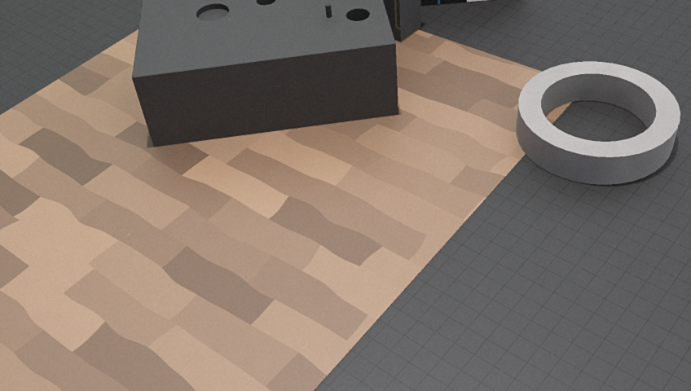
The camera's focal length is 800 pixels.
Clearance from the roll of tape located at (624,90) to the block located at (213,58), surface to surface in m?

around 0.086 meters

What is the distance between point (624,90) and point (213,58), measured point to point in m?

around 0.292 meters

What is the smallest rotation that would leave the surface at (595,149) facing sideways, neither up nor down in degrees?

around 90 deg

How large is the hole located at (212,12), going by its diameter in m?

around 0.025 meters

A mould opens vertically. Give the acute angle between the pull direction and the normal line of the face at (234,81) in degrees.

around 90 deg

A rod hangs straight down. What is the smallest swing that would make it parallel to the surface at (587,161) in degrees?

around 0 deg

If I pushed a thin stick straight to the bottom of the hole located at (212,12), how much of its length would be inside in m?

around 0.005 meters

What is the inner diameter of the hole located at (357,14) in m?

around 0.017 meters

